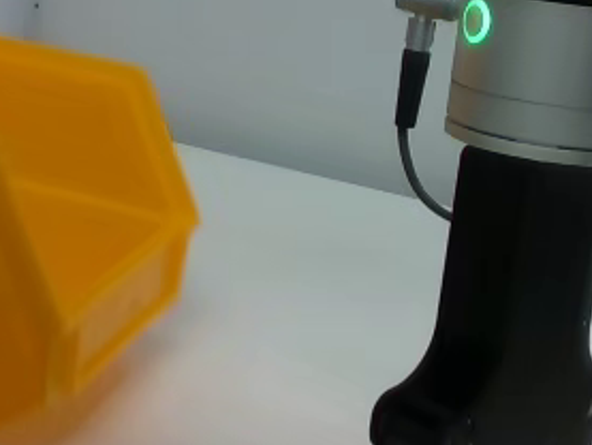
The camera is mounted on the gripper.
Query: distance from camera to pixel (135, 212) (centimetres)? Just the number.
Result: 55.7
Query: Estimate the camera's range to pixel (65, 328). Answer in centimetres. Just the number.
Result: 43.5
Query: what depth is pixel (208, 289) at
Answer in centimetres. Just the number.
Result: 65.1
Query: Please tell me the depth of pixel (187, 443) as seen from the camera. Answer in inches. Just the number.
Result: 19.8
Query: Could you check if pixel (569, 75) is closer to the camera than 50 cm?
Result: yes
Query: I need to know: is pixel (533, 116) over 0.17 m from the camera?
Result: yes
